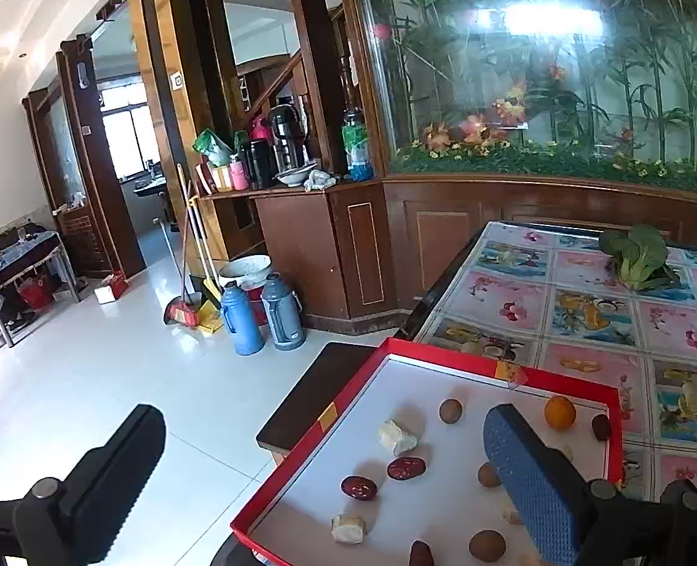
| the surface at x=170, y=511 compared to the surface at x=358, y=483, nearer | The surface at x=358, y=483 |
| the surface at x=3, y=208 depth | 2931 mm |
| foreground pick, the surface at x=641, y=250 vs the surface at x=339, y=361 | The surface at x=641, y=250 |
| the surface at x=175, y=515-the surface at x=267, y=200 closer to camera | The surface at x=175, y=515 |
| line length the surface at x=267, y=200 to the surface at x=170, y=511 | 1354 mm |
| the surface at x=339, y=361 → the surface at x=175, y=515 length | 801 mm |
